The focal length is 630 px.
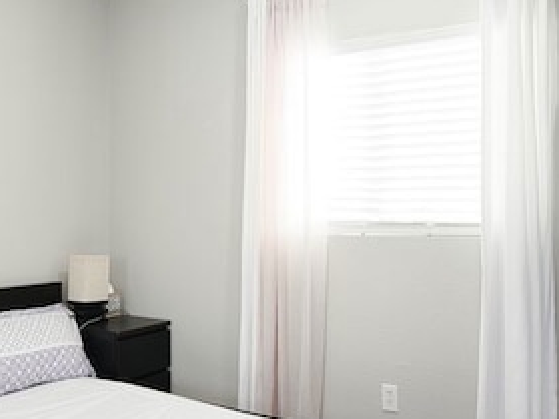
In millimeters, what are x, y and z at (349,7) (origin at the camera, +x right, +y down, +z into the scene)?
(339, -1015, 3194)

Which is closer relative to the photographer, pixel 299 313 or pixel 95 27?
pixel 299 313

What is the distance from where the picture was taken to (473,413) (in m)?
2.90

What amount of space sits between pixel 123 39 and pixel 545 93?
251 centimetres

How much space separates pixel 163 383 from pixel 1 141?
1664 mm

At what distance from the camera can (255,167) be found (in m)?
3.33

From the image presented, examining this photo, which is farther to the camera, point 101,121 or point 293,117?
point 101,121

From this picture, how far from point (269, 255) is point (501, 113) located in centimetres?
128

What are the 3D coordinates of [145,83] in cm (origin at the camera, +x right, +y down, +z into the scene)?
(-85, -79, 385)

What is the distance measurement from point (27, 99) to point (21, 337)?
1.39 metres

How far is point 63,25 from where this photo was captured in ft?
12.1

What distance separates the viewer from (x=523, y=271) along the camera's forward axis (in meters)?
2.69

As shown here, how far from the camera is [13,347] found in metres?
2.78

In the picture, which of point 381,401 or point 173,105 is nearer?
point 381,401

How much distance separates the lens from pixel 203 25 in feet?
11.9

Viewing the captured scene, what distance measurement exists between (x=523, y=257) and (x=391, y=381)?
0.87 metres

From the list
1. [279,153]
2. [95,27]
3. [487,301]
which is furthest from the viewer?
[95,27]

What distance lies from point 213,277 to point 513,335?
1.64 meters

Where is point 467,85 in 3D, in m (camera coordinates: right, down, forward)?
(0.84, -0.56, 2.93)

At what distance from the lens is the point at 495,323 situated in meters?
2.76

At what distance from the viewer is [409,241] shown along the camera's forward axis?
305 centimetres

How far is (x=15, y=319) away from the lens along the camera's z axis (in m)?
2.93

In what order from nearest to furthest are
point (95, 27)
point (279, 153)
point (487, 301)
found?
point (487, 301) < point (279, 153) < point (95, 27)
